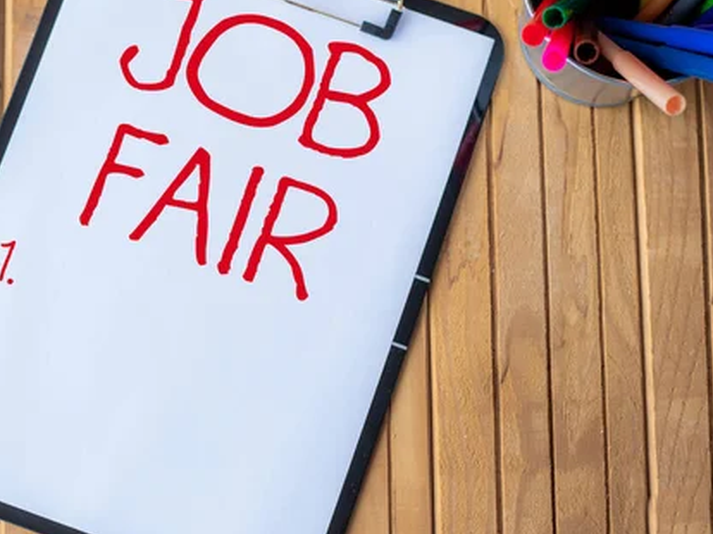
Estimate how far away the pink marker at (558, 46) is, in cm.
44.0
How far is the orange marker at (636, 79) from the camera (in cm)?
43.7
